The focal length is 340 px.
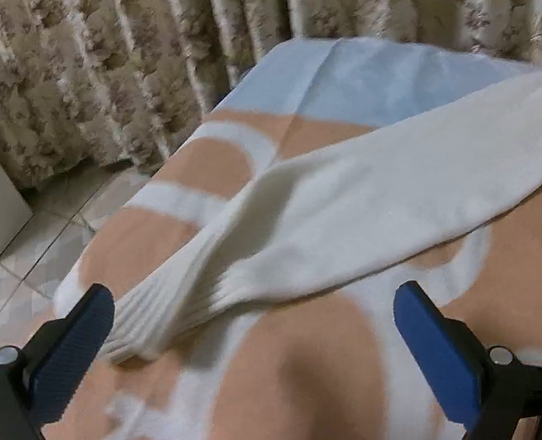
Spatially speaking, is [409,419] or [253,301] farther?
[253,301]

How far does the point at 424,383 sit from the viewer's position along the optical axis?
135mm

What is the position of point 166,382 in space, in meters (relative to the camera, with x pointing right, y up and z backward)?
(-0.051, -0.083, -0.151)

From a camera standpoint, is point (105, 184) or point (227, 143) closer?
point (227, 143)

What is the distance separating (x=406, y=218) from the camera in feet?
0.658

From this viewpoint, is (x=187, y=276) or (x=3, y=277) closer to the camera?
(x=187, y=276)

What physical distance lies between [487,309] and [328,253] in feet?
0.323

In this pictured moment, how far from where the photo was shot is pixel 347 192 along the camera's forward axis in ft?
0.735

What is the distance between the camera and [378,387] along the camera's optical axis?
13.8cm

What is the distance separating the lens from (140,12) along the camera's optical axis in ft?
2.150

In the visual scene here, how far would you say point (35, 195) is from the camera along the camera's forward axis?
1242 mm

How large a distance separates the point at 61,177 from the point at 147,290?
1.439 meters

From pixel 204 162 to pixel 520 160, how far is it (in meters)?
0.257

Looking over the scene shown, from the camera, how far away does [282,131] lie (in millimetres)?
282

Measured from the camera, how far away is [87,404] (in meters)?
0.142

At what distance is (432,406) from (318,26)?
2.250ft

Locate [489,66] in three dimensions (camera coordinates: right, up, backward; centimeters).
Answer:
(29.1, 19.0, -34.3)

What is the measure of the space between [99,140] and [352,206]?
1.210 metres

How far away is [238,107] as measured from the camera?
0.318 meters

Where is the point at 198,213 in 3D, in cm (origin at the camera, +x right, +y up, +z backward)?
(-4.9, 0.4, -22.4)

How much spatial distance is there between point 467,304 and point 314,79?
27.6 centimetres

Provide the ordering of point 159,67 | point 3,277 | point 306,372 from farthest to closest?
1. point 3,277
2. point 159,67
3. point 306,372

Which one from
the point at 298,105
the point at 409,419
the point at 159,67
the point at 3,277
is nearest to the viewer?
the point at 409,419
